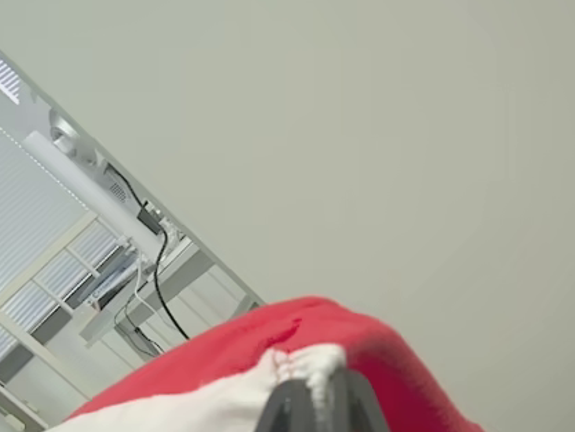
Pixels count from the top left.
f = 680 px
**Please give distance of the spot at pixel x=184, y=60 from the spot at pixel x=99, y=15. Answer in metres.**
roughly 0.123 meters

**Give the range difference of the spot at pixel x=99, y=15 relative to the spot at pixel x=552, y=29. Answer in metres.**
roughly 0.347 meters

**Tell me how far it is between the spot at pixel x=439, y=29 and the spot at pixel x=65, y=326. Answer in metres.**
roughly 2.146 meters

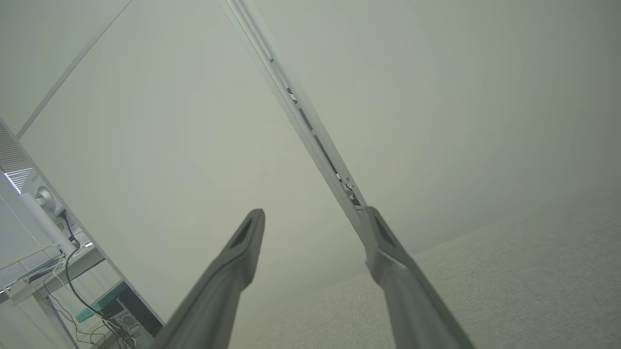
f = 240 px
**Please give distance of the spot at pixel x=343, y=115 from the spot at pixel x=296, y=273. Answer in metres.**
roughly 0.523 meters

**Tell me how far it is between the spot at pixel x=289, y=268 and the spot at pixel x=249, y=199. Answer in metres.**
roughly 0.271 meters

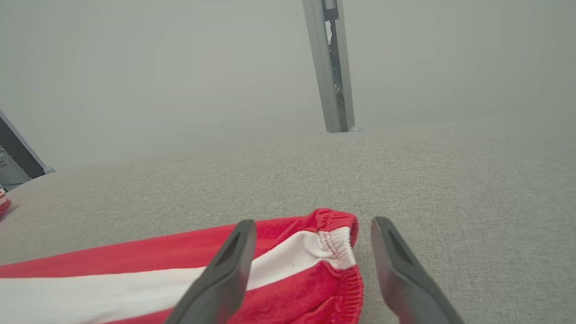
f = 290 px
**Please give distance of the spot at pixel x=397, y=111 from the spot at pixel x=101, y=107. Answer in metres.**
roughly 0.741 meters

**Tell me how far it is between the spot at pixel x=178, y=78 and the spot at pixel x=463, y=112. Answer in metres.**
roughly 0.635 meters

